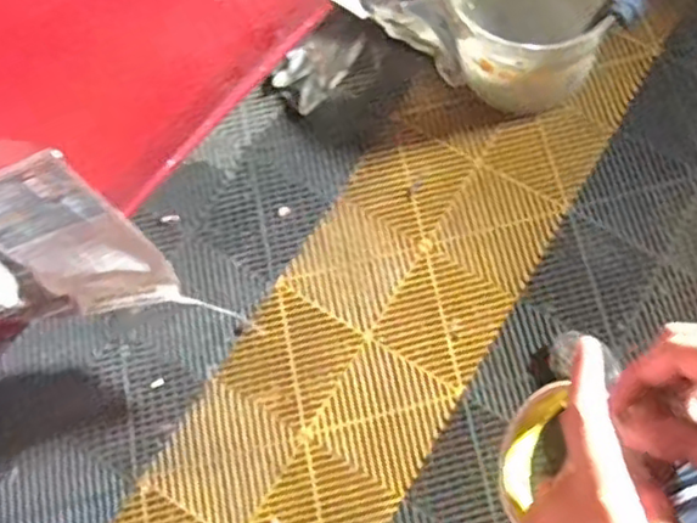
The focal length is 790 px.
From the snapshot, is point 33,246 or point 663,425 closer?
point 663,425

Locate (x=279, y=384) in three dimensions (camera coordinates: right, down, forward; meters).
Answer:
(-0.112, 0.207, 1.409)

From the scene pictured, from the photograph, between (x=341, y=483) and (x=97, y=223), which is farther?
(x=341, y=483)

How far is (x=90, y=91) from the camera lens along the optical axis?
105.4cm

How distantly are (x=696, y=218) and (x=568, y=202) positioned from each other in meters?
0.232

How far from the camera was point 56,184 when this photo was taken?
0.885m

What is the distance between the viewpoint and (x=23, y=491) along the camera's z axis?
55.29 inches

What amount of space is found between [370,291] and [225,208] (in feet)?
1.008

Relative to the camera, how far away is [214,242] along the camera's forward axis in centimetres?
147.3

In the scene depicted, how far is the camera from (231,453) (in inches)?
54.86

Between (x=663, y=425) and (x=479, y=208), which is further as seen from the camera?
(x=479, y=208)

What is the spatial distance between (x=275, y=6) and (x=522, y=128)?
563mm

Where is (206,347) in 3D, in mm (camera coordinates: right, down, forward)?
(-240, 144, 1443)

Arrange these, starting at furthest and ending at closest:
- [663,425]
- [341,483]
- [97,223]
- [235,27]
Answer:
[341,483], [235,27], [97,223], [663,425]

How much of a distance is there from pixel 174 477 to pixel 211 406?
12.2 centimetres

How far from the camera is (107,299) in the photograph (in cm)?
103.5

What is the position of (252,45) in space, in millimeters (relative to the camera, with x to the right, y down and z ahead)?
(-133, -307, 1127)

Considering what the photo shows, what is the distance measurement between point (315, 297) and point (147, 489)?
0.406 meters

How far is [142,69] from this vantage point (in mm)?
1078

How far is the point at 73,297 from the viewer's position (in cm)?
104.6

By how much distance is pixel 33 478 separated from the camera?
140.8cm

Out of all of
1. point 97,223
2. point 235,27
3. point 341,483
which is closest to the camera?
point 97,223

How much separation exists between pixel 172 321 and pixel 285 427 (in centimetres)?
27.7
